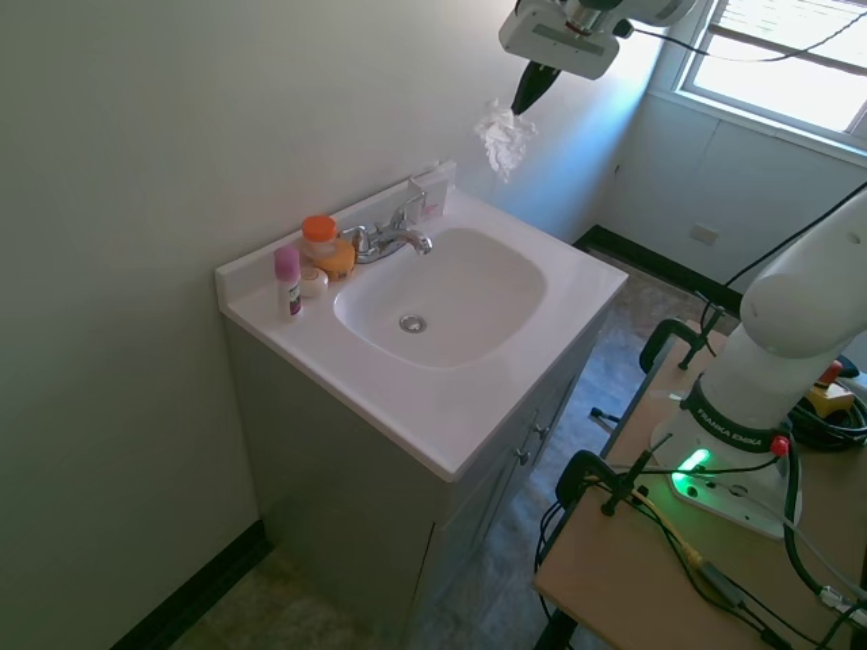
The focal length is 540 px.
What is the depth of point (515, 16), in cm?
74.9
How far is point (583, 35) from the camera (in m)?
0.78
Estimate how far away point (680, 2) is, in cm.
65.4
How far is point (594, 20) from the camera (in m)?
0.75
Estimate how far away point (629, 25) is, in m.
0.79
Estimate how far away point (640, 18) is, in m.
0.67
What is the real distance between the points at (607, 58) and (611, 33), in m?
0.06
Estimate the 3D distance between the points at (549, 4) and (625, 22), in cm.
11.9
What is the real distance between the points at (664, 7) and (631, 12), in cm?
4.1
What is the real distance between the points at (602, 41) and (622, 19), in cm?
4.1
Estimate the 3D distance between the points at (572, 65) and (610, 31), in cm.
7.1
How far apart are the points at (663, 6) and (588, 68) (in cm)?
20.0
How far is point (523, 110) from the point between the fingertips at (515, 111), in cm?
1.7
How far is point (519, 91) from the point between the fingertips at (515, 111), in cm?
3.7
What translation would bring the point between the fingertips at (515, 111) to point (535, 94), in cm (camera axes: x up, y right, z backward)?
1.5, 2.8, 3.4
